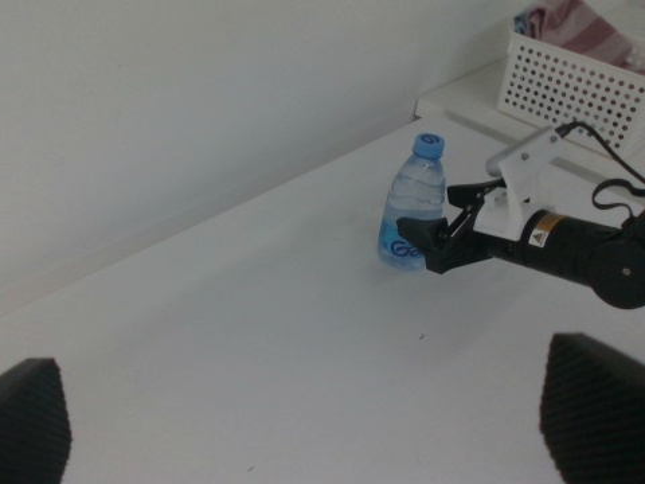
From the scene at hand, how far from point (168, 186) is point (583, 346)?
2.286 ft

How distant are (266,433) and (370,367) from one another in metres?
0.12

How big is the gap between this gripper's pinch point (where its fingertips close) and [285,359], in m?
0.49

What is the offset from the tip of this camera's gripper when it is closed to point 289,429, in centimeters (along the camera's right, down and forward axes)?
(-2.6, 13.8, 42.2)

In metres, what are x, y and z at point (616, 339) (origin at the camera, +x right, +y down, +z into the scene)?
(0.305, 0.102, 0.657)

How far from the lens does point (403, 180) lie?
67.3 centimetres

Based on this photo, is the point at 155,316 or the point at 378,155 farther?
the point at 378,155

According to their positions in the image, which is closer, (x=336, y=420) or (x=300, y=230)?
(x=336, y=420)

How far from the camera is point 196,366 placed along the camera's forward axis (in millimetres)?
584

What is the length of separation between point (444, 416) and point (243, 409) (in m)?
0.18

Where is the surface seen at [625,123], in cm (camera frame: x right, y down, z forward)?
(42.9, -16.9, 89.5)

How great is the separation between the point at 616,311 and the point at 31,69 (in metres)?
0.65

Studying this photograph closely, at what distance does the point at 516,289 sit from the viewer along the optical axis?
703 millimetres

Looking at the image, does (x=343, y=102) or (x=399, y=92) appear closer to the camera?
(x=343, y=102)

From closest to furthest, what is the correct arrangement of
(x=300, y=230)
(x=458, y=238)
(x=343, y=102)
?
(x=458, y=238), (x=300, y=230), (x=343, y=102)

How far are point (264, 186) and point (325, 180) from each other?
0.374 ft

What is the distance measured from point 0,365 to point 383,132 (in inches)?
28.77

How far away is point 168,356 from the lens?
1.932 ft

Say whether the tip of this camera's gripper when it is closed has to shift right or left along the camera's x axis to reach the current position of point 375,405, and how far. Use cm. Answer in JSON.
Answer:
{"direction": "right", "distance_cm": 5.2}

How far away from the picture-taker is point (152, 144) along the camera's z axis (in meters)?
0.71

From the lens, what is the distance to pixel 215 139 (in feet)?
2.55

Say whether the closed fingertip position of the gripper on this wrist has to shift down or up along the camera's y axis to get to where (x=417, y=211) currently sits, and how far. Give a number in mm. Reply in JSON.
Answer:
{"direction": "up", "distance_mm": 62}

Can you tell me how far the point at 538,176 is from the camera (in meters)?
0.55

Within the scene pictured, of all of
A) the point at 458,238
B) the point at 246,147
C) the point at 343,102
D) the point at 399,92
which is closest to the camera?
the point at 458,238

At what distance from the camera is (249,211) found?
0.77 meters

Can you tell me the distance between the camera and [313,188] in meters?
0.82

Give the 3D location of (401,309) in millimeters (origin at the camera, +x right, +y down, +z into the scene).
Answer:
(85, 73, 662)
